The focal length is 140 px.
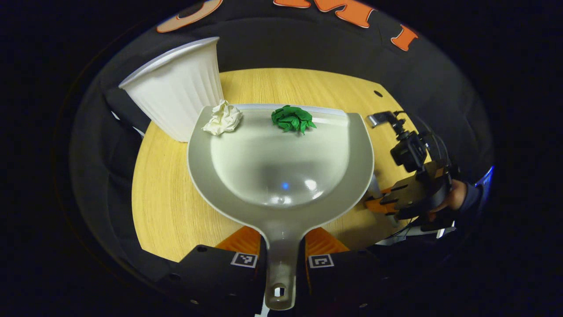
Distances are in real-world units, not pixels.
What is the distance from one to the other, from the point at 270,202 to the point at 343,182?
8.0cm

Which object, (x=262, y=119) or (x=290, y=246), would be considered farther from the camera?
(x=262, y=119)

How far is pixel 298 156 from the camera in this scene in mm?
149

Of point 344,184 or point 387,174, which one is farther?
point 387,174

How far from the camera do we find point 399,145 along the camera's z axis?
0.105 metres

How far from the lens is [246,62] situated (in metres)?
0.316

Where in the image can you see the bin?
(175, 88)

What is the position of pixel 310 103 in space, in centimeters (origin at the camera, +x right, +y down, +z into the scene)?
(7.4, -16.1, 31.8)

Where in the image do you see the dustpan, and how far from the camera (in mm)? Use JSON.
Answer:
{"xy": [281, 176], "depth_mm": 144}

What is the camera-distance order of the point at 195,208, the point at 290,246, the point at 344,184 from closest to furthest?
the point at 290,246
the point at 344,184
the point at 195,208

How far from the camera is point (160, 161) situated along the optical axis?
0.713 feet

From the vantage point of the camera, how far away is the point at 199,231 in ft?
0.579

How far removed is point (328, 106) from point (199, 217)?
1.290ft

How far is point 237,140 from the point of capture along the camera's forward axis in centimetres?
15.2

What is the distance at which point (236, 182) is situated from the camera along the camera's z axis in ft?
0.460

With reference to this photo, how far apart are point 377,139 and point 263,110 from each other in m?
0.290

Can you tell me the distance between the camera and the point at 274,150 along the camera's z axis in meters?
0.151

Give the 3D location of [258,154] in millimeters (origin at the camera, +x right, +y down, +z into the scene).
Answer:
(-24, -7, 149)

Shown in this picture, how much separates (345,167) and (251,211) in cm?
11.3
